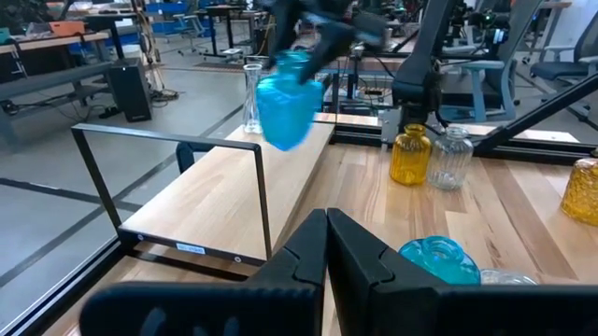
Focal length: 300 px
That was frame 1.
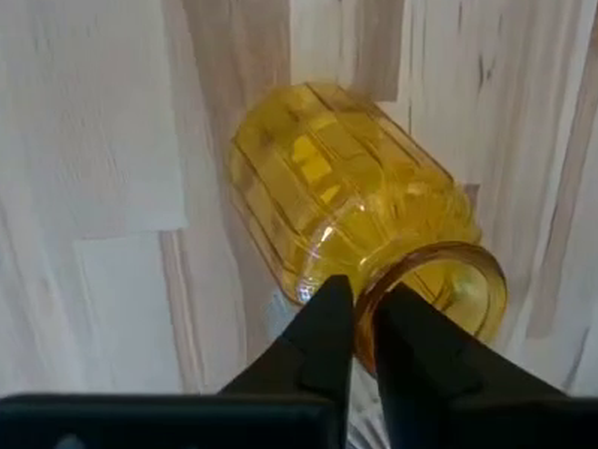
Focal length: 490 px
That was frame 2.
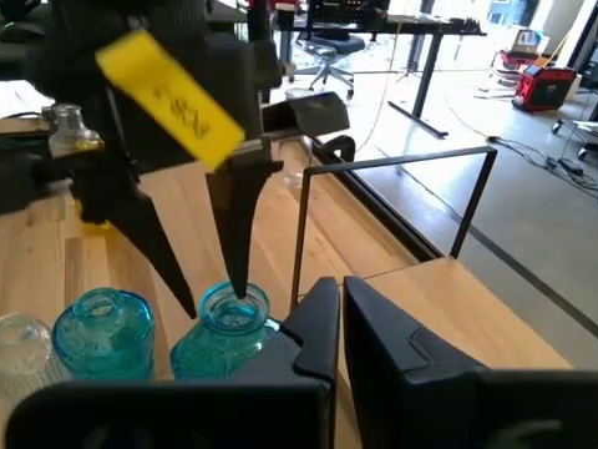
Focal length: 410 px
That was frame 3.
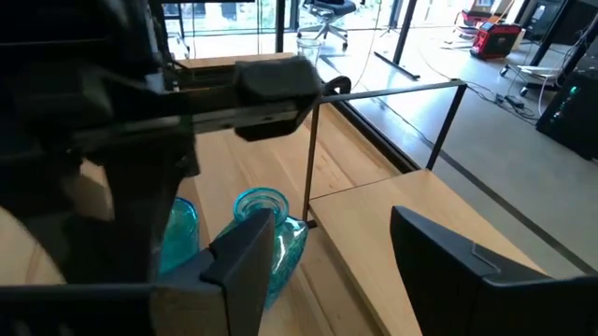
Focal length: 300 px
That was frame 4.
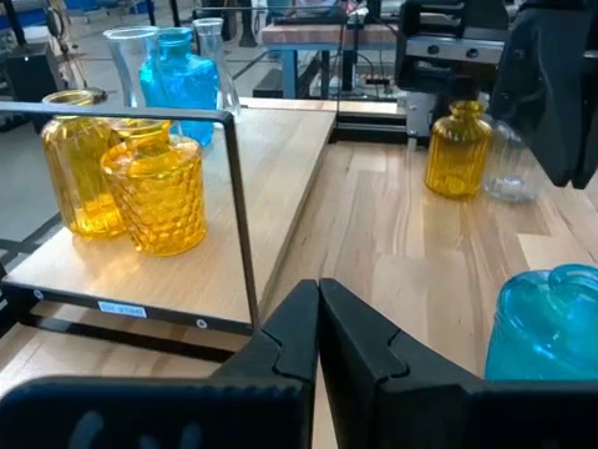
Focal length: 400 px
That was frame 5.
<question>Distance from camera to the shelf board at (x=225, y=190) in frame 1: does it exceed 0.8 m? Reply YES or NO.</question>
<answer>NO</answer>
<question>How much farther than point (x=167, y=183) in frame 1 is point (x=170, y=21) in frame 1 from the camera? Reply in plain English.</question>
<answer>It's 3.19 m deeper.</answer>
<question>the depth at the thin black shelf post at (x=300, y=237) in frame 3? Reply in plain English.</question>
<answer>0.34 m or so.</answer>
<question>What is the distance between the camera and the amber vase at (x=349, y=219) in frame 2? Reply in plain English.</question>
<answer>Around 0.11 m.</answer>
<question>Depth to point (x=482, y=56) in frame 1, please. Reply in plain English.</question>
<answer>About 1.58 m from the camera.</answer>
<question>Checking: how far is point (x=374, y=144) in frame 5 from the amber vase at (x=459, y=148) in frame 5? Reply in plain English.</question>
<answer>Roughly 0.17 m in a straight line.</answer>
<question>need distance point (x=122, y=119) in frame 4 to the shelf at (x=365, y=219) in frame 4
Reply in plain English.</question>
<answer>The distance is about 0.30 m.</answer>
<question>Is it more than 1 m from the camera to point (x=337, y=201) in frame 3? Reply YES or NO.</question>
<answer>NO</answer>
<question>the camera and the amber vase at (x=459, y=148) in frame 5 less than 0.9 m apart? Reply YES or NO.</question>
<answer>YES</answer>
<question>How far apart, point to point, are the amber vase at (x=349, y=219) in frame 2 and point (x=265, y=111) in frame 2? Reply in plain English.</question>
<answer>0.08 m or so.</answer>
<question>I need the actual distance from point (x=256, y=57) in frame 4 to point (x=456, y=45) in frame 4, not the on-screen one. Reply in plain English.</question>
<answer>4.07 m or so.</answer>
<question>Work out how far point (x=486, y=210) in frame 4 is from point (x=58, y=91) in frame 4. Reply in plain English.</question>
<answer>Straight line: 1.95 m.</answer>
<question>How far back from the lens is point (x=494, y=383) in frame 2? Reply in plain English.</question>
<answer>Roughly 0.06 m.</answer>
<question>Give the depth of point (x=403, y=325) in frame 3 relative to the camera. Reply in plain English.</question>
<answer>It's roughly 0.07 m from the lens.</answer>
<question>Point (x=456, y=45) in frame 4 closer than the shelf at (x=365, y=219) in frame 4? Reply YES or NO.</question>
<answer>NO</answer>
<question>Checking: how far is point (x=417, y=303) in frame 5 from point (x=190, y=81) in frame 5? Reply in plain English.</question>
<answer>Somewhere around 0.32 m.</answer>
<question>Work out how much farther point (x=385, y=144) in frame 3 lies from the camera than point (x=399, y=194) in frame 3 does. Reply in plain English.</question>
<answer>By about 0.60 m.</answer>
